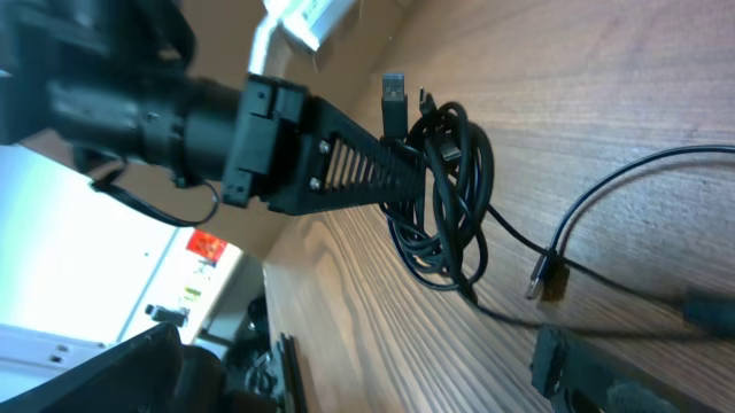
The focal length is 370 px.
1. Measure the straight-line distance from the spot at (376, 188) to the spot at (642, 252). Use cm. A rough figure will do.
14 centimeters
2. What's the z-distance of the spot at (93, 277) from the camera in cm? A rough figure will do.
230 centimeters
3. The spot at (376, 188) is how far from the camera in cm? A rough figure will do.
20 centimeters
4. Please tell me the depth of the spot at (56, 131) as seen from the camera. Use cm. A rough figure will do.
19 centimeters
